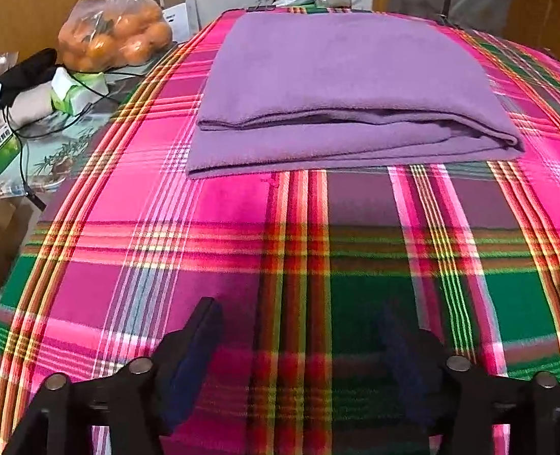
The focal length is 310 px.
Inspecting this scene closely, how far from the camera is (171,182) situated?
0.587 ft

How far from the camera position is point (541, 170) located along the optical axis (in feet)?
0.557

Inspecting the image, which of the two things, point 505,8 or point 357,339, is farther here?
point 505,8

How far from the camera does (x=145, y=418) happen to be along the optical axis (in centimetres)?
5.7

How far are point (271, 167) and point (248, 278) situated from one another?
7.0 centimetres

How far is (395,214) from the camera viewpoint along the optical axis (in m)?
0.154

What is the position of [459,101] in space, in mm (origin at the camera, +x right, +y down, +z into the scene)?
(108, -77, 157)

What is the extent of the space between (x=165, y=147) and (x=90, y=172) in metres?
0.060

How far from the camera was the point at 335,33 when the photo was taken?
0.697ft

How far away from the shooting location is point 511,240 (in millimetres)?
137

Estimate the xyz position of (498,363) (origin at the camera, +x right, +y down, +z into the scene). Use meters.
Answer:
(0.092, 0.059, 0.100)

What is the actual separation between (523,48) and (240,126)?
1.905 ft

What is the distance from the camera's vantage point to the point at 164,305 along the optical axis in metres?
0.131

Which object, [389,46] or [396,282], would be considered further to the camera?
[389,46]

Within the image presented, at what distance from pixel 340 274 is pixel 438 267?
0.048 metres

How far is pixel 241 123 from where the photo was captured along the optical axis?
6.88 inches

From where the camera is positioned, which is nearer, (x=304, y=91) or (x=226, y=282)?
(x=226, y=282)

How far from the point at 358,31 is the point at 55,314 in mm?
284

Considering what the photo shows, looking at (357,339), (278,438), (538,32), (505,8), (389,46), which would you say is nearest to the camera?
(278,438)

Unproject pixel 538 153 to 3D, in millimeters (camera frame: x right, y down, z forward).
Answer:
(207, -59, 183)

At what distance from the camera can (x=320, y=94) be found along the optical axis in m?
0.169

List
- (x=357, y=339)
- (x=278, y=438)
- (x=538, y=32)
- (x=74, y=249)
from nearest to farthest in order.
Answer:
(x=278, y=438), (x=357, y=339), (x=74, y=249), (x=538, y=32)
